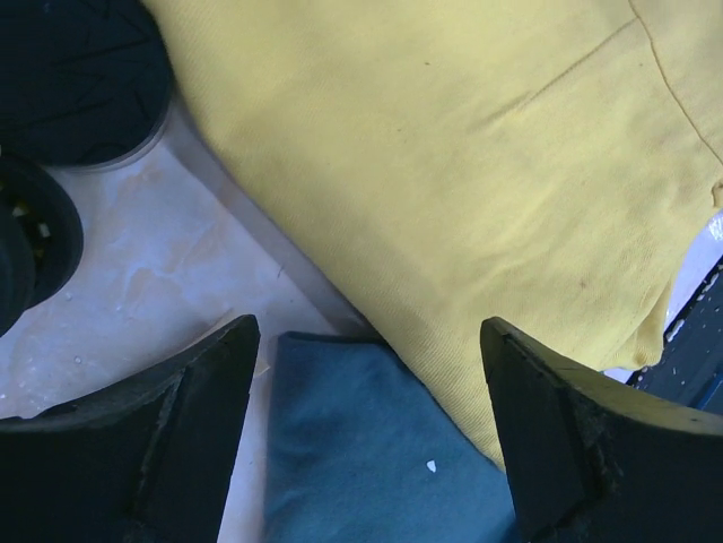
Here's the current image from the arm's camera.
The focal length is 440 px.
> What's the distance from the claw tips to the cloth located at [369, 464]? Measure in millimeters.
It measures 76 mm.
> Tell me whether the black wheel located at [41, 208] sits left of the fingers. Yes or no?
Yes.
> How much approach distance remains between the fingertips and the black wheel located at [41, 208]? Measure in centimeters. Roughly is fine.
2 cm or so.
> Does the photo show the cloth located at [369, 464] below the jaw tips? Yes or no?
Yes.
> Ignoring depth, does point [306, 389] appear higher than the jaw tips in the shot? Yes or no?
No.
